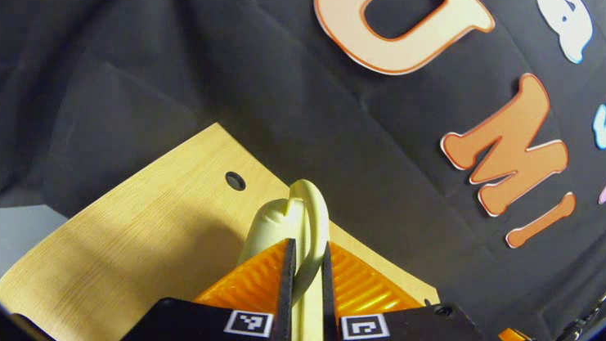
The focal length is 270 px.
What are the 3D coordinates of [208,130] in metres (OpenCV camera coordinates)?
(-0.279, -0.125, 0.722)

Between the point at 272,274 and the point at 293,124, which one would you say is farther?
the point at 293,124

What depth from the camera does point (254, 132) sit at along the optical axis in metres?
0.700

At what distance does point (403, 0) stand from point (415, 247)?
85.1cm

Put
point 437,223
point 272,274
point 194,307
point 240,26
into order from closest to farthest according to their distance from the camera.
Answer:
point 194,307 < point 272,274 < point 240,26 < point 437,223

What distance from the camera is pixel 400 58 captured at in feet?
1.573

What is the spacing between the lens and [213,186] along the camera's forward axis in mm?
599

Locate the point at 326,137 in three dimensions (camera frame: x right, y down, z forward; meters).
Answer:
(0.060, -0.093, 0.651)

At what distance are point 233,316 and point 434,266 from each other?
1.047 meters

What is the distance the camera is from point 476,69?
0.445 m

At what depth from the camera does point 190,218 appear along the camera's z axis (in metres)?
0.480

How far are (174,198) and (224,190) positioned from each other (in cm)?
15.5

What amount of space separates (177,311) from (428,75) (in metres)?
0.595

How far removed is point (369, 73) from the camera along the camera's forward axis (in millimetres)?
522

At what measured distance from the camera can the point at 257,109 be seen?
0.655 metres

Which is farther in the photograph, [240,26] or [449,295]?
[449,295]

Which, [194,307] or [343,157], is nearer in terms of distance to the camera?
[194,307]

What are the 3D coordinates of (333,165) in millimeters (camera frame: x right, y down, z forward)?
(81, -14, 700)

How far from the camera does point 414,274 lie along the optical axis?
94.1 cm

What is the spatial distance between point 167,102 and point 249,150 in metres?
0.315

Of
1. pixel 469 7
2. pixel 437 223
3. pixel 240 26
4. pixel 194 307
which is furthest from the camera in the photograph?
pixel 437 223

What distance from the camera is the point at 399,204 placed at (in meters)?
0.727

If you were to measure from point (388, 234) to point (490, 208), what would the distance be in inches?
13.59
